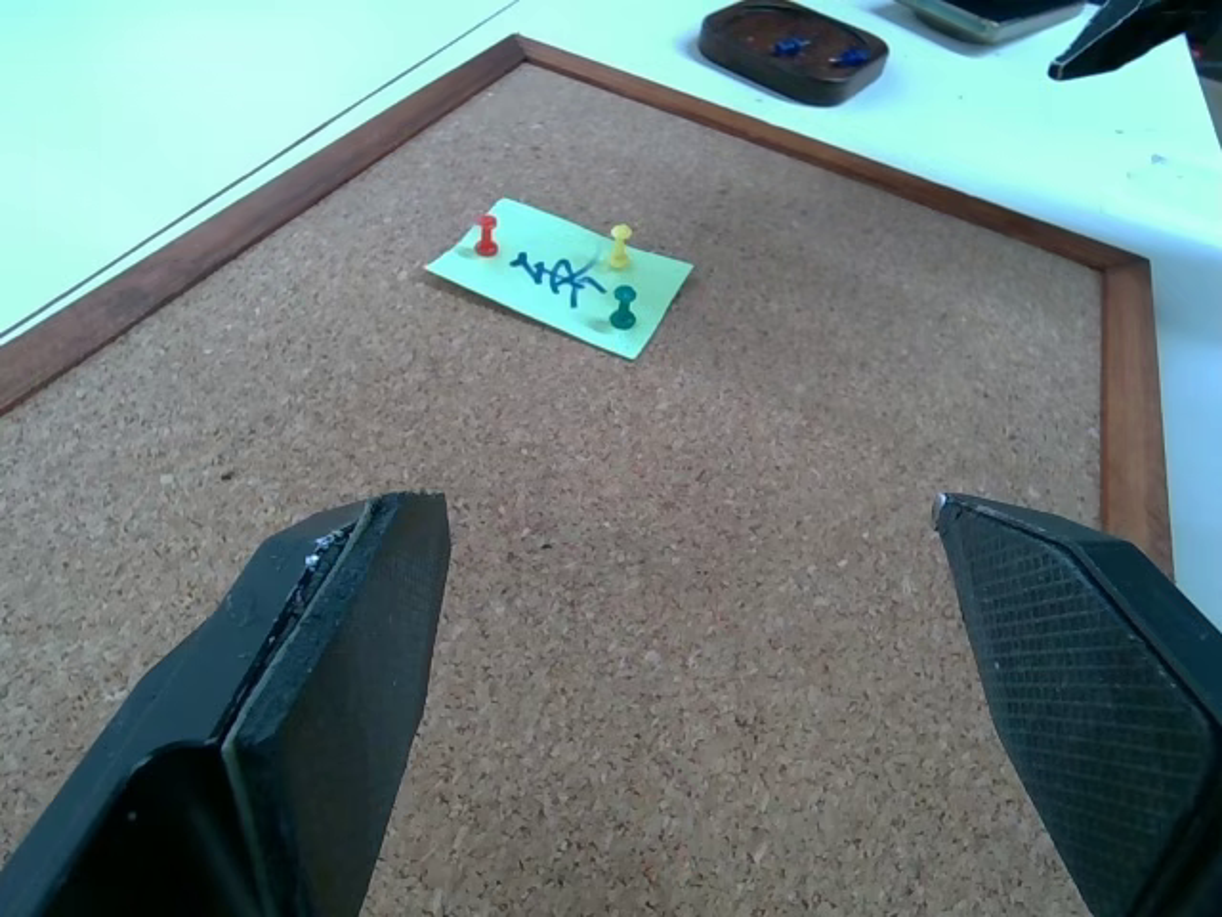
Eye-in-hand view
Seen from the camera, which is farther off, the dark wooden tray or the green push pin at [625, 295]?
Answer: dark wooden tray
